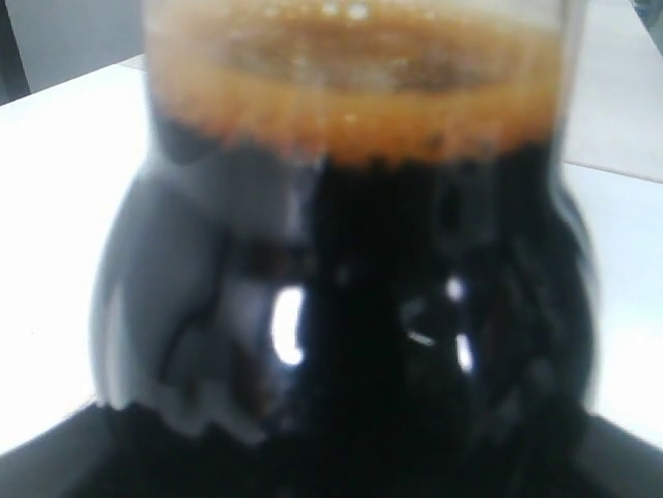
- depth reading for the surface at (89,202): 38.9 cm.
- lens-to-surface at (609,162) distance: 48.8 cm.
- est. distance the surface at (30,36) to the surface at (76,354): 83.6 cm.
- farther from camera (the surface at (30,36) vs the surface at (76,354)): The surface at (30,36).
- d(the surface at (579,157), the surface at (609,162)): 2.6 cm.
- depth of the surface at (579,157): 49.5 cm.
- more distant: the surface at (618,366) or the surface at (592,163): The surface at (592,163).
